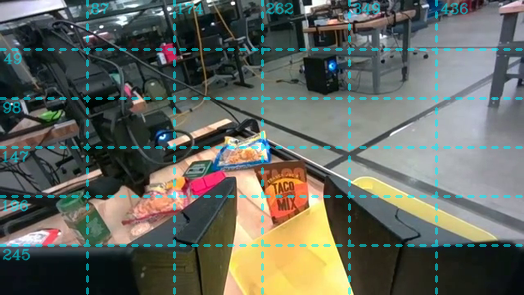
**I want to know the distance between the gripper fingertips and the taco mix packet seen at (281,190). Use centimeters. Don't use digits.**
thirty-two centimetres

